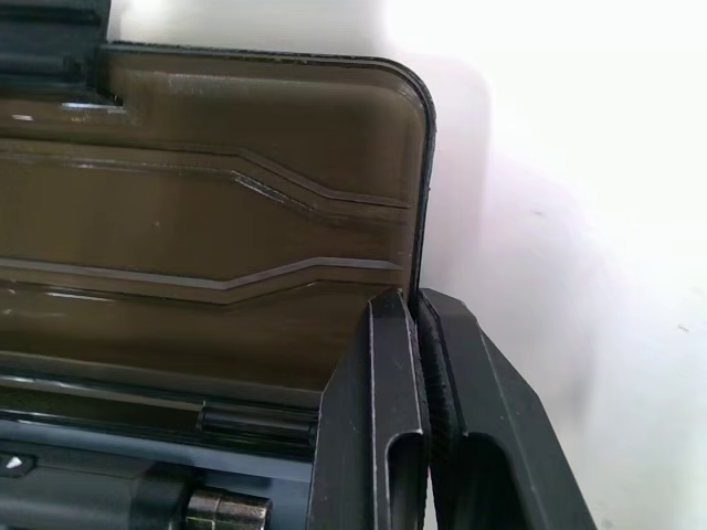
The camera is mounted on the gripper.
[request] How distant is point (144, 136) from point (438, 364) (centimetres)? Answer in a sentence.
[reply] The distance is about 8.3 centimeters.
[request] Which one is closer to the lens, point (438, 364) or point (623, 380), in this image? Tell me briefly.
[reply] point (438, 364)
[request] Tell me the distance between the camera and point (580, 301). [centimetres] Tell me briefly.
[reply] 10.2 centimeters or so.
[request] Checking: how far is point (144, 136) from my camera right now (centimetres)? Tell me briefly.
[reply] Looks like 10.1 centimeters.
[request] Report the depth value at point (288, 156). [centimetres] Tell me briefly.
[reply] 9.8 centimeters, roughly.
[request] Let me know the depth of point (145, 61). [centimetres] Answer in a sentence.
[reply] I'd say 9.7 centimeters.
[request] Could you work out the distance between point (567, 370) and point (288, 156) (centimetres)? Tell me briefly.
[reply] ~8.1 centimeters
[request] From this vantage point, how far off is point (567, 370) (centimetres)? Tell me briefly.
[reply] About 10.2 centimeters.
